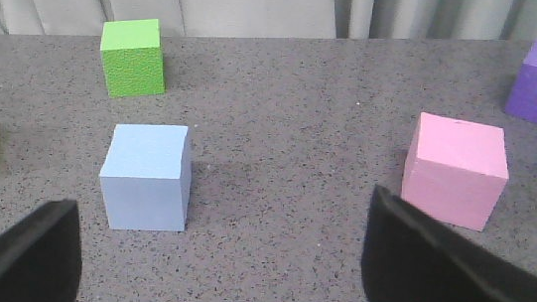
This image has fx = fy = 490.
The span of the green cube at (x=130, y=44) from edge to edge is 62 mm.
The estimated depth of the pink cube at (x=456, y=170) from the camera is 360 mm.
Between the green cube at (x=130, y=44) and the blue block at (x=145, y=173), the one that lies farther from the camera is the green cube.
